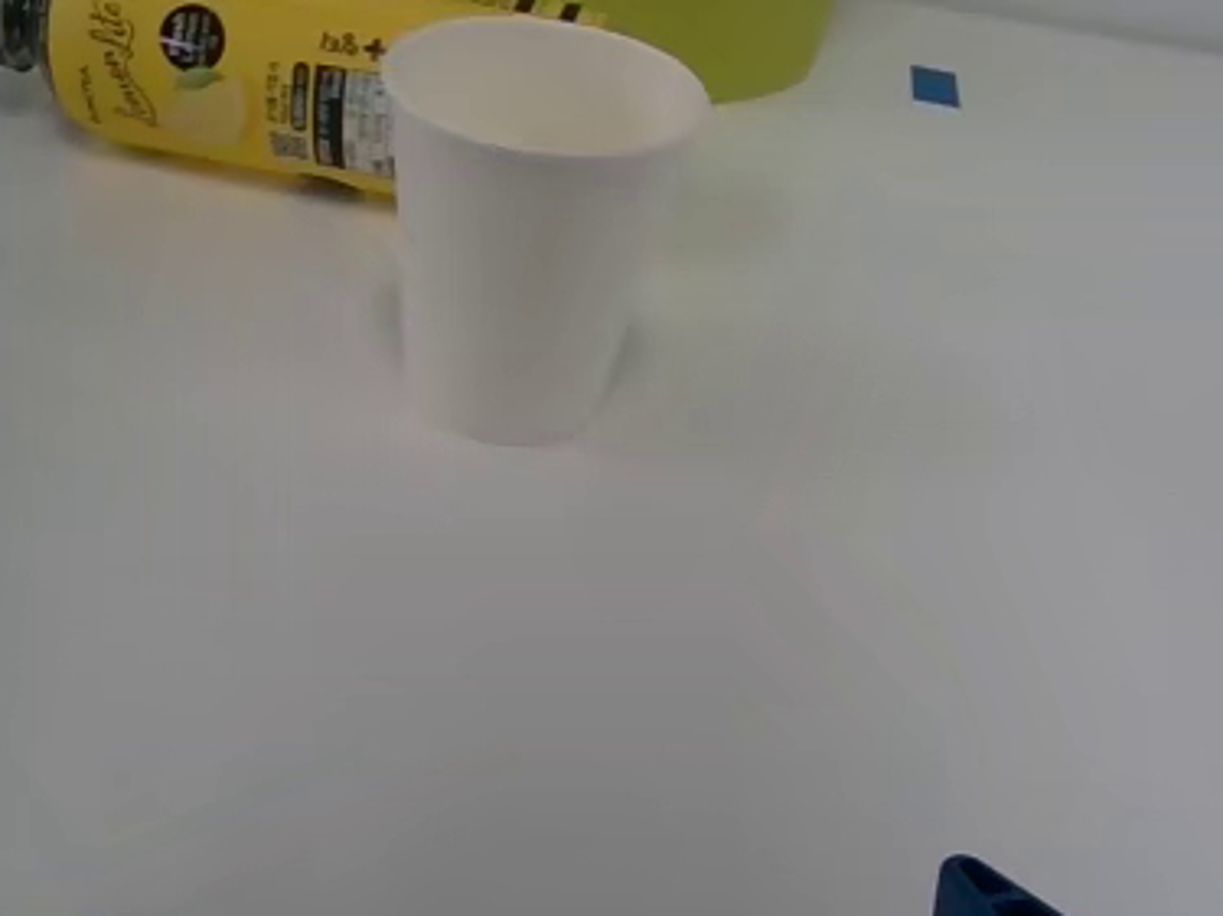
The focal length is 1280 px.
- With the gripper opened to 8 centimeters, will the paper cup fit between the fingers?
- Yep.
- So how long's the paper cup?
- 9.8 centimeters.
